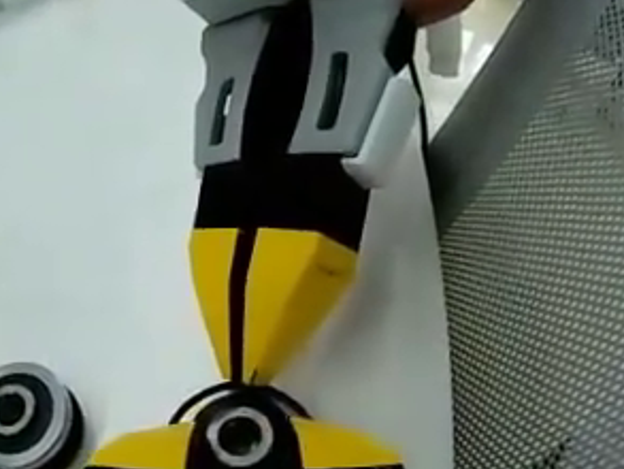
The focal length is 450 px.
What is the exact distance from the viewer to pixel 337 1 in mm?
130

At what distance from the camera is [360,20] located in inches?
4.92

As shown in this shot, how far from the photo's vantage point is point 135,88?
31.4 cm

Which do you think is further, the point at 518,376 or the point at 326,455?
the point at 518,376

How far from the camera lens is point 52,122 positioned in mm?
281

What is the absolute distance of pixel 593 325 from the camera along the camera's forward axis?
154mm

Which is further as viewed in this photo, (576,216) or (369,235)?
(369,235)

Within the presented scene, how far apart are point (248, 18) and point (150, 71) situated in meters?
0.22

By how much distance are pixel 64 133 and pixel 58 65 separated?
0.15m

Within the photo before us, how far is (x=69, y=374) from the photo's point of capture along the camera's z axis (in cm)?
14.9

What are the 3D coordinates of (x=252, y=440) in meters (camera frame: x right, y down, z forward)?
(-0.017, 0.062, 0.124)

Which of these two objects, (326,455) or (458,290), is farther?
(458,290)

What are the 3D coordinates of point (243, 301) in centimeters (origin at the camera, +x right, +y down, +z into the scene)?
(-2.0, 2.0, 13.0)

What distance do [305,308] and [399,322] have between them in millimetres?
68

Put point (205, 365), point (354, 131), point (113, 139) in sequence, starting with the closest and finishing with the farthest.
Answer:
point (354, 131), point (205, 365), point (113, 139)

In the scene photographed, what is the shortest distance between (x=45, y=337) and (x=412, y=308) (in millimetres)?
153

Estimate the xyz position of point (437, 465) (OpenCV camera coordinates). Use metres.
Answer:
(0.045, 0.078, 0.136)

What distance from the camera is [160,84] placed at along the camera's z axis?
319 millimetres

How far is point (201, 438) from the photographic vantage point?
10.9cm

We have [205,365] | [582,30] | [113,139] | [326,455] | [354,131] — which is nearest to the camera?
[326,455]

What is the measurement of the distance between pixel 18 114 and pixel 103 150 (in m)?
0.12

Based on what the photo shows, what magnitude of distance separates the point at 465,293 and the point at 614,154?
0.10m

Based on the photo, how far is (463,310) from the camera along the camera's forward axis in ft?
0.73
